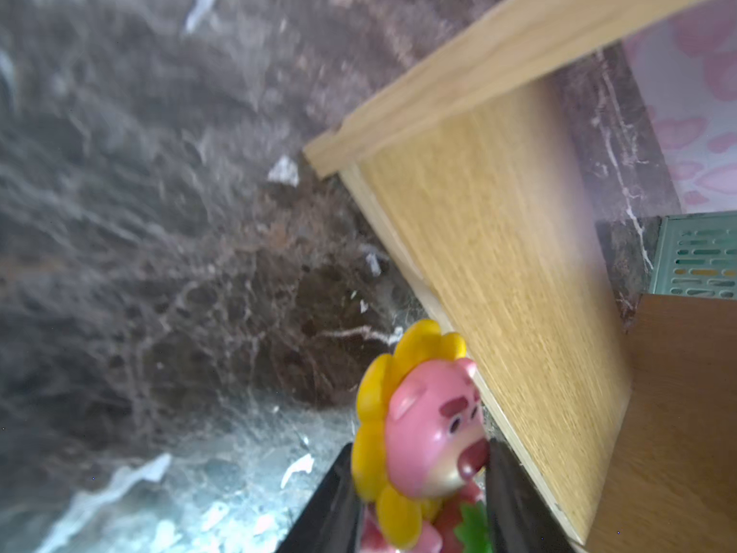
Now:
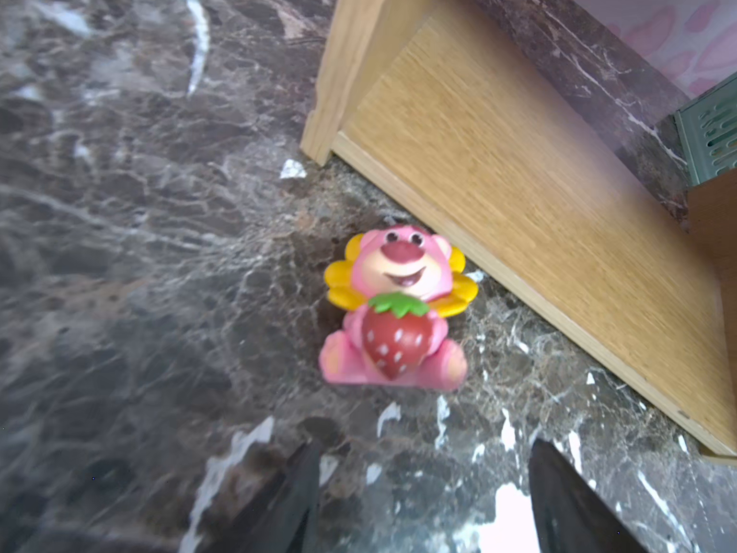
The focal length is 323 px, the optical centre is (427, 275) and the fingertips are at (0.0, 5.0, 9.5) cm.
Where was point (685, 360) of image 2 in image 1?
[579, 459]
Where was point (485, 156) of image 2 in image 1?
[491, 229]
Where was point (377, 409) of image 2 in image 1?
[289, 460]
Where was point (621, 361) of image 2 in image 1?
[529, 456]
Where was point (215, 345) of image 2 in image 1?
[125, 363]
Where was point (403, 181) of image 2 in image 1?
[401, 239]
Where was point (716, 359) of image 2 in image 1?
[601, 461]
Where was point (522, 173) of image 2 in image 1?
[517, 255]
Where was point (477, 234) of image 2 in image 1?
[452, 313]
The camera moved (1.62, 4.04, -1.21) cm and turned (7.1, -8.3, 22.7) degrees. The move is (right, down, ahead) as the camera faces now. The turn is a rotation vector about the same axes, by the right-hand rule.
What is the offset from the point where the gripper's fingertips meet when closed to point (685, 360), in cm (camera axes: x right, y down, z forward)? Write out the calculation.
Match in image 1: (579, 459)
Lens distortion: small, but non-square pixels can throw off triangulation
Depth ≈ 21.1 cm
Right of the camera ≈ 17.0 cm
Down from the camera ≈ 5.2 cm
From the fingertips = (right, down, depth) − fingertips = (17.0, 5.2, 21.1) − (0.0, 5.0, 9.5) = (17.0, 0.2, 11.6) cm
Between the fingers? no
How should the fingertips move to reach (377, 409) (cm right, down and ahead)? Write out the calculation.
Match in image 1: (289, 460)
Lens distortion: small
Without the rotation = (289, 460) rotated by (-7.1, 8.3, -22.7) degrees = (423, 542)
Shift in y = 542 − 409 = 133 px
Pixels from centre = 542 − 275 = 267 px
Depth = (focal length × move down − pixels from centre × move ahead) ÷ shift = (323 × 4.04 − 267 × (-1.21)) ÷ 133 = (1304.92 − (-323.07)) ÷ 133 = 1627.99 ÷ 133 = 12.2 cm
Right of the camera ≈ -1.9 cm
Down from the camera ≈ 4.7 cm
From the fingertips = (right, down, depth) − fingertips = (-1.9, 4.7, 12.2) − (0.0, 5.0, 9.5) = (-1.9, -0.3, 2.7) cm
Between the fingers? no
